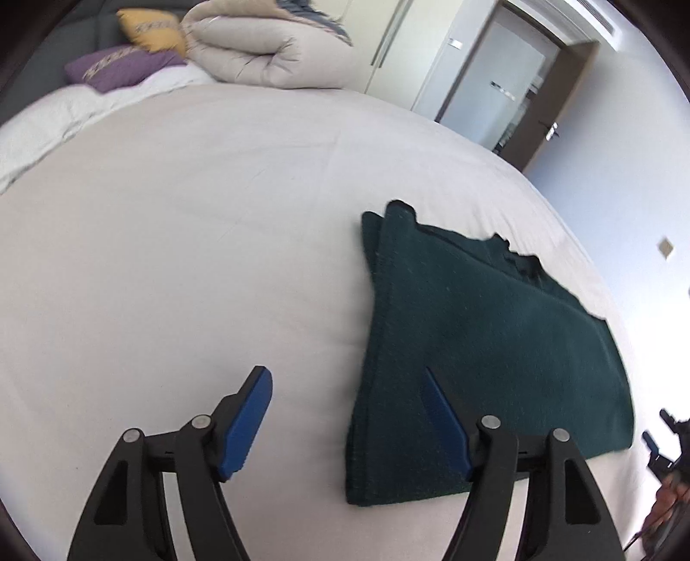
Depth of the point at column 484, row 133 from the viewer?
278.8cm
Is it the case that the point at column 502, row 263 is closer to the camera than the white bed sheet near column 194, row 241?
No
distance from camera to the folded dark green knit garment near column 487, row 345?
19.0cm
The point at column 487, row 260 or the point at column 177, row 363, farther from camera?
The point at column 487, row 260
